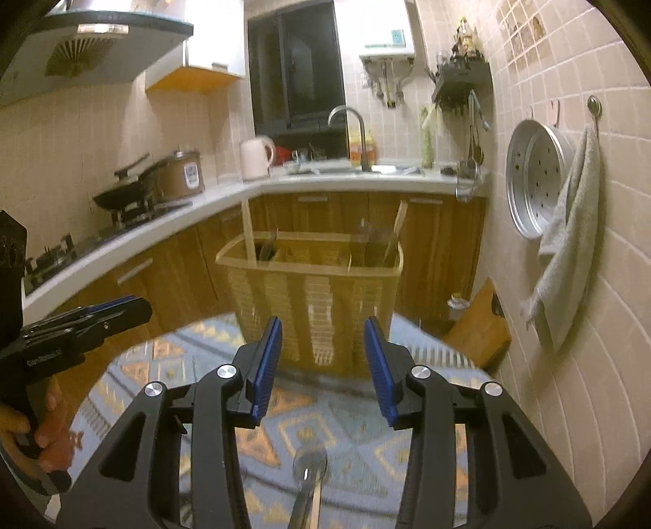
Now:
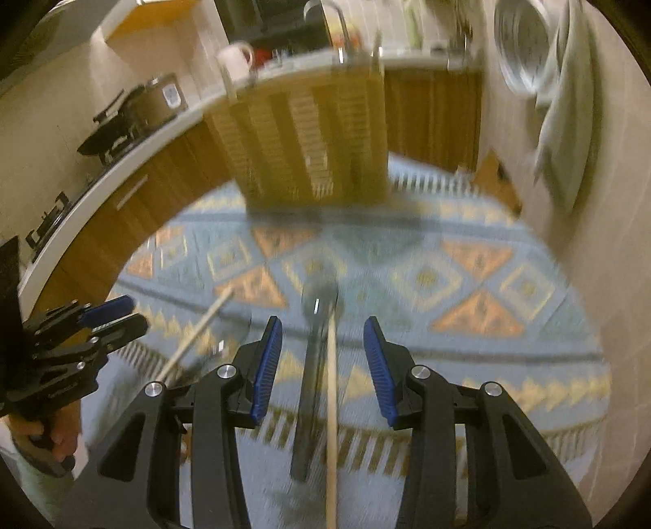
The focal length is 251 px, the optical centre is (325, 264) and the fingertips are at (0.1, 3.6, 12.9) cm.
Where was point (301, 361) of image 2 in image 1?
[288, 512]
